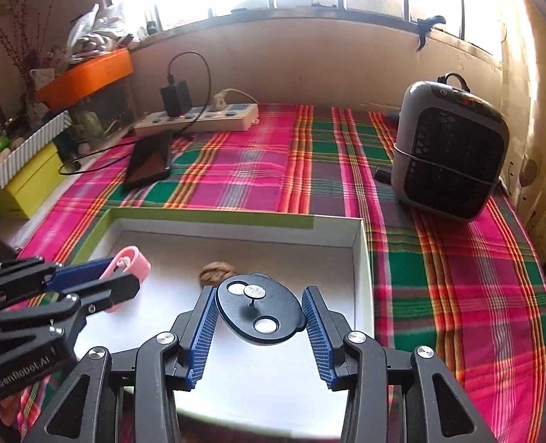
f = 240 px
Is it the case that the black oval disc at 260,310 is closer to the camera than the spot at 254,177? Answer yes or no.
Yes
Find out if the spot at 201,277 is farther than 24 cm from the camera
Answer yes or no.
No
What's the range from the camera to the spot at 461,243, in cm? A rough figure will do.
About 19 cm
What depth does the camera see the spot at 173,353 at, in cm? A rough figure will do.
About 7 cm
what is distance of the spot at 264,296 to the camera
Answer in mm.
About 111 mm
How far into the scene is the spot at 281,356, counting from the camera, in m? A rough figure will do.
About 0.14 m
